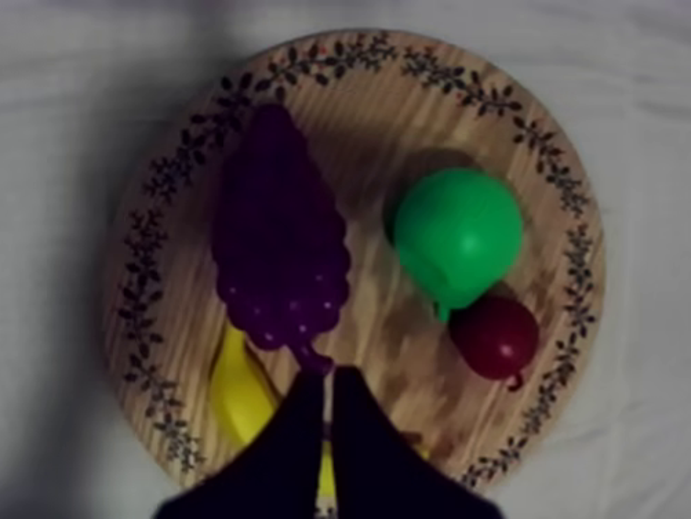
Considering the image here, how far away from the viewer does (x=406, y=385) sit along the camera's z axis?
312mm

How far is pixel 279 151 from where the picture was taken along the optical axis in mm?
233

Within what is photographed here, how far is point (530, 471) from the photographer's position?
13.96 inches

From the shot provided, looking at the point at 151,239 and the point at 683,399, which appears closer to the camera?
the point at 151,239

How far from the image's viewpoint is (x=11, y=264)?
245 mm

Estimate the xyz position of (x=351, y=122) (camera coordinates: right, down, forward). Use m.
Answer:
(0.003, -0.071, 0.271)

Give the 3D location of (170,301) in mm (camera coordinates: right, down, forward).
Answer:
(-89, 21, 261)

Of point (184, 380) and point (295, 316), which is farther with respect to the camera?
point (184, 380)

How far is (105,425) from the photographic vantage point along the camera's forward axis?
0.27 m

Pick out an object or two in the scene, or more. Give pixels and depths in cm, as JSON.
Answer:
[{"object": "pear", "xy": [455, 232], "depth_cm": 24.2}, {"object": "grapes", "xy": [280, 235], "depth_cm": 22.9}]

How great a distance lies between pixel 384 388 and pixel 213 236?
13.8 centimetres

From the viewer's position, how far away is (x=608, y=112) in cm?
31.2

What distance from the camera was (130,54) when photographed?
0.24 metres

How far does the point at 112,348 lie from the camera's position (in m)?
0.26

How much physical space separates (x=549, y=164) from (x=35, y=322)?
30.8cm

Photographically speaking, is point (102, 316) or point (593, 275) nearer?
point (102, 316)

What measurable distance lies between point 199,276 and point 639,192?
29.0cm

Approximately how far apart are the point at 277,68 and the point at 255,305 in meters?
0.12
